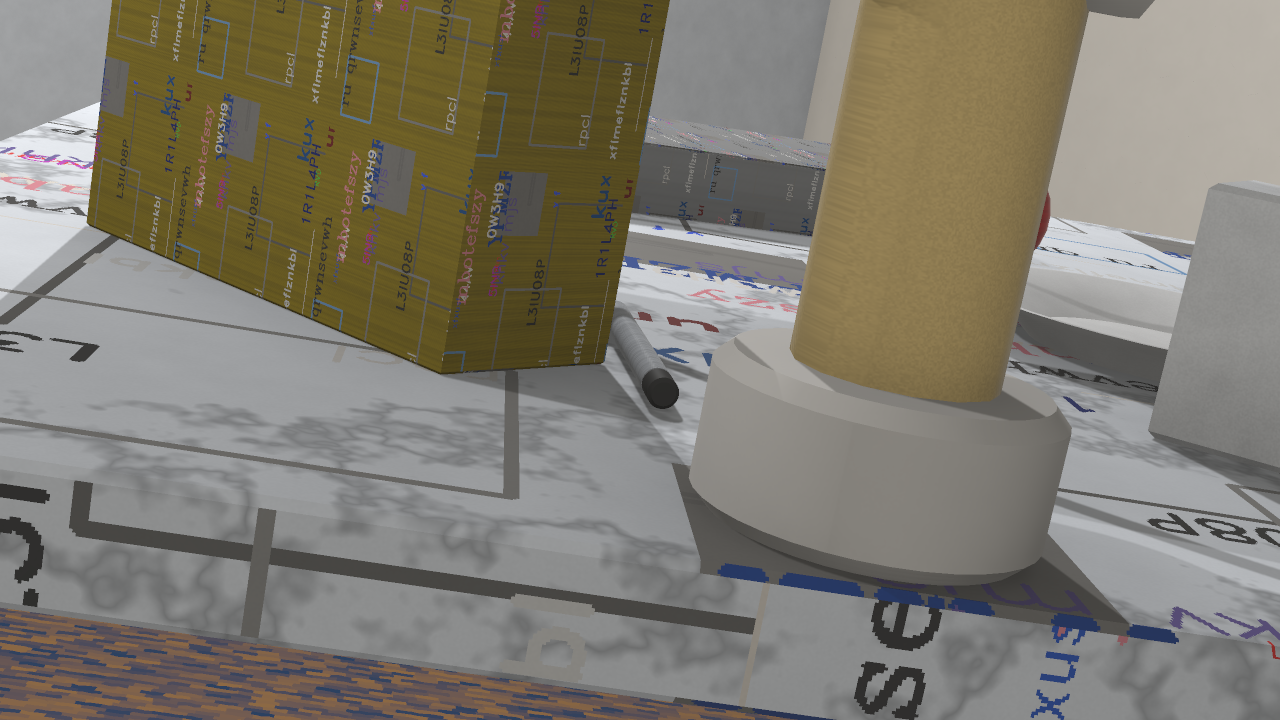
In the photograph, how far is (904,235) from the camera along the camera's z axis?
356 millimetres

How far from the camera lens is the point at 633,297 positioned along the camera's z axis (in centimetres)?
60.7

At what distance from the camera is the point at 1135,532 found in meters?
0.427

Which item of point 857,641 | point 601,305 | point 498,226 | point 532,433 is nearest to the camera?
point 857,641

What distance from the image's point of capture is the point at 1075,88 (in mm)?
3773

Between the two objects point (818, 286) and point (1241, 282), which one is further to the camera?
point (1241, 282)

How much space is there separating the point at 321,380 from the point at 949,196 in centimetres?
16.0

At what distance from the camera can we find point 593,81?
0.464m

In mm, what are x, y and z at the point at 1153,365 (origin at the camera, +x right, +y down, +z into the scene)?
(179, 2, 623)

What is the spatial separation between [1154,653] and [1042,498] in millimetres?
37

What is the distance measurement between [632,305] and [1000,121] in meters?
0.254

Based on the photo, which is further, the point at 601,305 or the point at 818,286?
the point at 601,305

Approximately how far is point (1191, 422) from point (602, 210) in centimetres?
18.9

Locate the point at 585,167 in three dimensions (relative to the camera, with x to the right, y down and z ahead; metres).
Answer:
(-0.014, -0.051, 0.471)

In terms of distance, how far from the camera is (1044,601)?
1.187 ft

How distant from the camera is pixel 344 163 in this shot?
474 millimetres

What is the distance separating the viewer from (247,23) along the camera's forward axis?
0.499m

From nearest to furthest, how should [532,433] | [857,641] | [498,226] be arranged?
[857,641] → [532,433] → [498,226]

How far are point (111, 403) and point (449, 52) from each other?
0.126 m

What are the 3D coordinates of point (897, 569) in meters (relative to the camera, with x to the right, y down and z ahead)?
(0.051, 0.041, 0.353)

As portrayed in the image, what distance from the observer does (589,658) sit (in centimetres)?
34.9

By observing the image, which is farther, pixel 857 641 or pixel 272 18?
pixel 272 18

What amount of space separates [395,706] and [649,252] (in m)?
1.457
